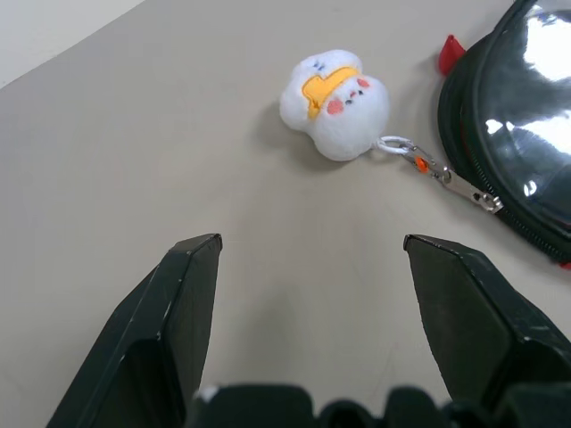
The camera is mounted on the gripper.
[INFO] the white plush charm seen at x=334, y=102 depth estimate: 7.1 inches
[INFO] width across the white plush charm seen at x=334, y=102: 1.7 inches
